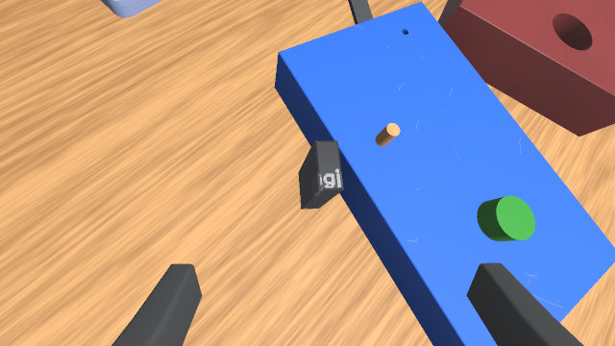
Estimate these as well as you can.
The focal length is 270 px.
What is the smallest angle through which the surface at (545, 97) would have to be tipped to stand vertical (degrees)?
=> 0
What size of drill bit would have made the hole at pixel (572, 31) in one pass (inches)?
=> 1.4
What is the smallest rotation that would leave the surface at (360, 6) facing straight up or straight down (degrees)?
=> 0
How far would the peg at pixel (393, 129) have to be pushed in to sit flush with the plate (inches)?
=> 0.5
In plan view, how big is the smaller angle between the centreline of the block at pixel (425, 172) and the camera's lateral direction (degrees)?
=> 59
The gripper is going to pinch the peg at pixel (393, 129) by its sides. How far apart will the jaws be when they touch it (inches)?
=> 0.3
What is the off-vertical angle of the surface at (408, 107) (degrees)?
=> 90
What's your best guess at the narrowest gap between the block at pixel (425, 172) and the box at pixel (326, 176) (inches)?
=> 0.3
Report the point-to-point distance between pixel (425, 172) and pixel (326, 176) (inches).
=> 2.5
